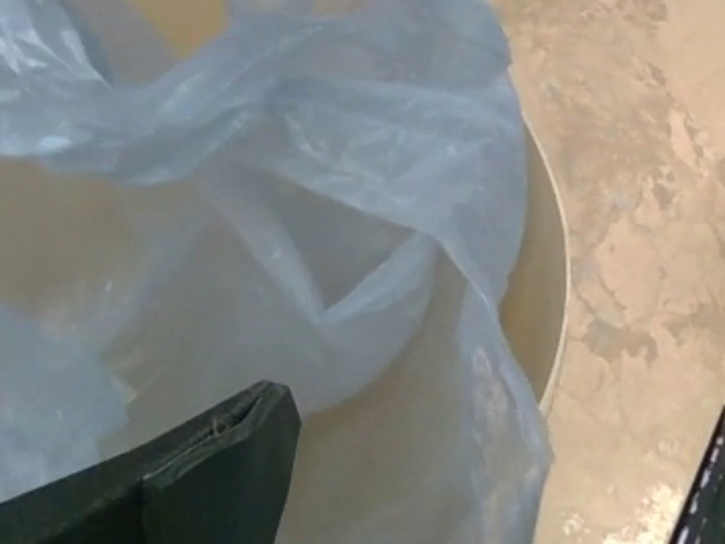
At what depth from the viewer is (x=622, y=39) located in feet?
2.137

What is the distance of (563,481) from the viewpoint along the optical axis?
47.3 centimetres

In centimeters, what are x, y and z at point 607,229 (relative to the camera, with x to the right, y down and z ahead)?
(16.2, -2.8, 56.0)

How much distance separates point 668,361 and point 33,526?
47.8 cm

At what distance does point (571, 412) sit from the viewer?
494 mm

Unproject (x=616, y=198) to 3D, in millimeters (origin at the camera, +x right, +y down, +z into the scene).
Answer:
(171, -50, 573)

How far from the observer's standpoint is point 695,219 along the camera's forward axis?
57.4 centimetres

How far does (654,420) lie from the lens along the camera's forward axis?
1.628ft

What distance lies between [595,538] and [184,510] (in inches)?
15.55

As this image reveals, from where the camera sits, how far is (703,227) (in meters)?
0.571

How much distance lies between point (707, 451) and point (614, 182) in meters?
0.193

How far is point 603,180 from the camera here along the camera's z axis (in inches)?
22.83

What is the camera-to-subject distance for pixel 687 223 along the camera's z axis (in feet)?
1.878
